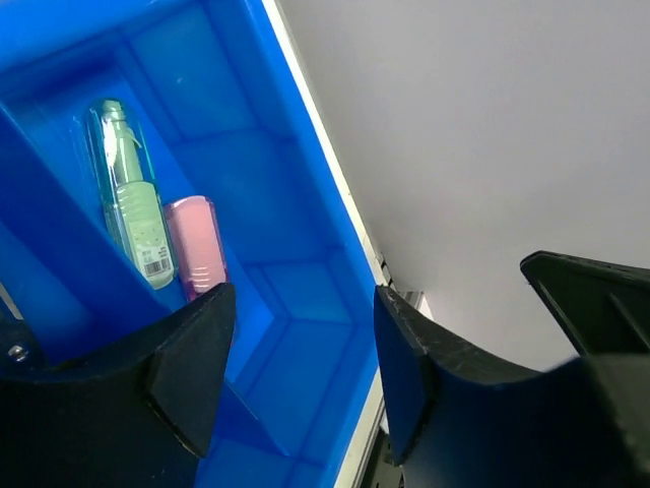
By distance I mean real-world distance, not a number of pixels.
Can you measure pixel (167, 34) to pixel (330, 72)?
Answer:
9.0 inches
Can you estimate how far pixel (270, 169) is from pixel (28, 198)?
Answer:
3.7 inches
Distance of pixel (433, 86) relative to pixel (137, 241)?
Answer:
11.1 inches
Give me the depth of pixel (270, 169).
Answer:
7.3 inches
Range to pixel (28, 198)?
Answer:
4.8 inches
